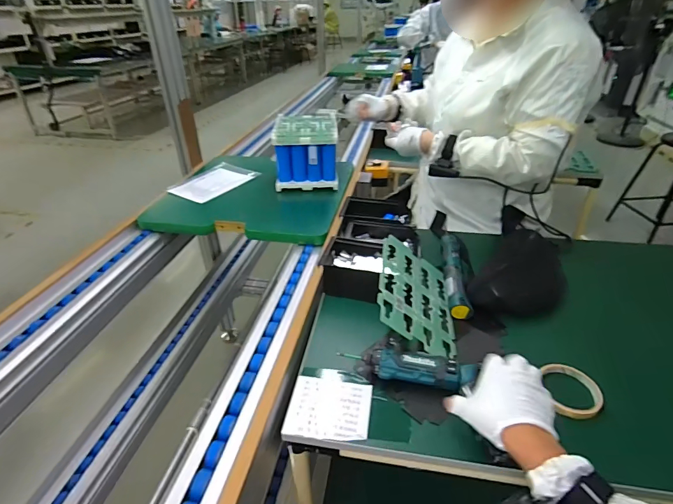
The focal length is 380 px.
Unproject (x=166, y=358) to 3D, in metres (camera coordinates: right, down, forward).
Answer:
(-0.498, 0.313, 1.125)

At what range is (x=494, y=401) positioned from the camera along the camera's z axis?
1.512 feet

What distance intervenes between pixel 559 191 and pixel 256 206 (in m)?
1.182

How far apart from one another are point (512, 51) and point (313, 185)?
58.5cm

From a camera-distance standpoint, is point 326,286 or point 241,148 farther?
point 241,148

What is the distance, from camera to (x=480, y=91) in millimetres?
883

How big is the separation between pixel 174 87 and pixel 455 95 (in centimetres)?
81.7

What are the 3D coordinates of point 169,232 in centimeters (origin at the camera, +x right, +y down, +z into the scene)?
(-43.4, -5.0, 99.5)

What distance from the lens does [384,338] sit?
0.682 metres

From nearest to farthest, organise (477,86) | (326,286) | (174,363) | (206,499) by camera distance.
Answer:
1. (206,499)
2. (326,286)
3. (477,86)
4. (174,363)

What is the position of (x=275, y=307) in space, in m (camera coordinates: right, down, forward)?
(-0.116, 0.106, 0.731)

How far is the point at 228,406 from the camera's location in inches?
21.82

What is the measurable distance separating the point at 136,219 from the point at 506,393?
0.944 m

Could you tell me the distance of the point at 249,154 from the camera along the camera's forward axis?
150.9 centimetres

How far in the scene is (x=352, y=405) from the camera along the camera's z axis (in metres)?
0.569

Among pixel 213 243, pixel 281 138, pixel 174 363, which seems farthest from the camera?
pixel 213 243

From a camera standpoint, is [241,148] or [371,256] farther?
[241,148]

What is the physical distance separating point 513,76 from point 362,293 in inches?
21.80

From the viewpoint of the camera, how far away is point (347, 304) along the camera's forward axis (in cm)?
73.5

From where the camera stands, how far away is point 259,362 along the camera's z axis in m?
0.623

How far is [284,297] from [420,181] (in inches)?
22.19

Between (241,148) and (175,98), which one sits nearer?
(175,98)

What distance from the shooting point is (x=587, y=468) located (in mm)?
375
